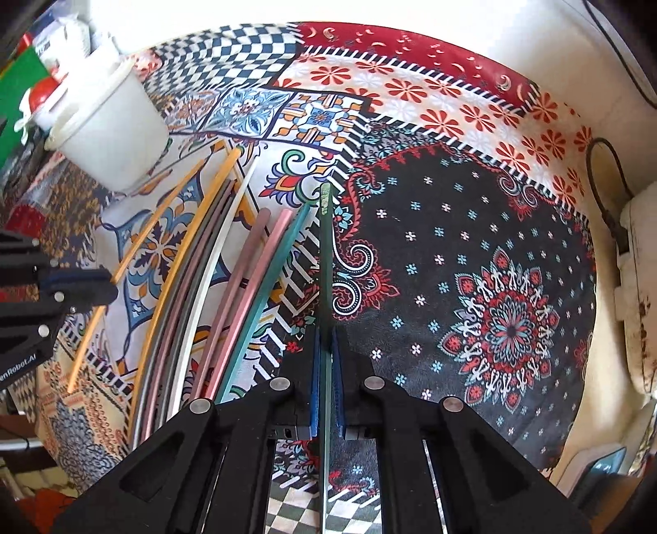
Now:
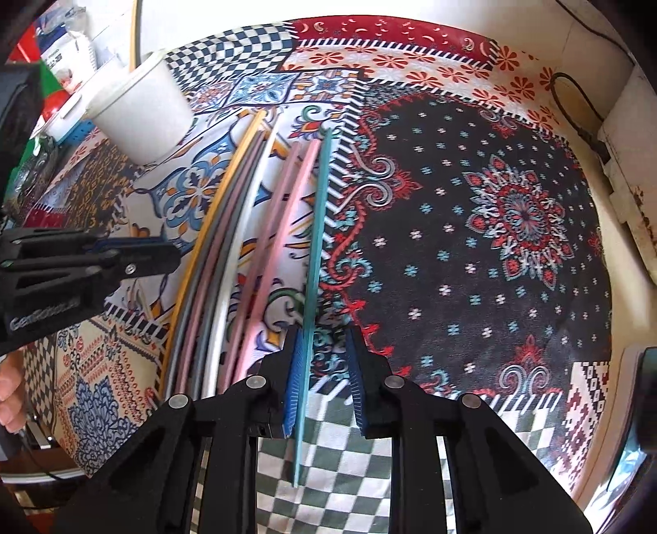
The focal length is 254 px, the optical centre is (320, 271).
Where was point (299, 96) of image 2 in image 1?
[284, 131]
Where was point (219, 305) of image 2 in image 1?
[175, 384]
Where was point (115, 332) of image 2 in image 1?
[87, 372]
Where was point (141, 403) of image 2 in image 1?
[113, 439]
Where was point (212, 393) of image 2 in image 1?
hidden
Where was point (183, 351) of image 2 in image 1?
[146, 412]
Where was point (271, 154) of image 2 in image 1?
[236, 218]
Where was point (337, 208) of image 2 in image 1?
[296, 310]
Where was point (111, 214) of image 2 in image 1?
[81, 242]
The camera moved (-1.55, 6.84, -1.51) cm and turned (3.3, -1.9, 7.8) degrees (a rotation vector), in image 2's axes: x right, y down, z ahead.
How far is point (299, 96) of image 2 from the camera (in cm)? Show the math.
In image 1: (284, 131)
Lens distortion: too large to triangulate
Estimated depth ≈ 19.3 cm
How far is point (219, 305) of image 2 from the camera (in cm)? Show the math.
In image 1: (175, 384)
Lens distortion: too large to triangulate
Estimated depth ≈ 13.7 cm
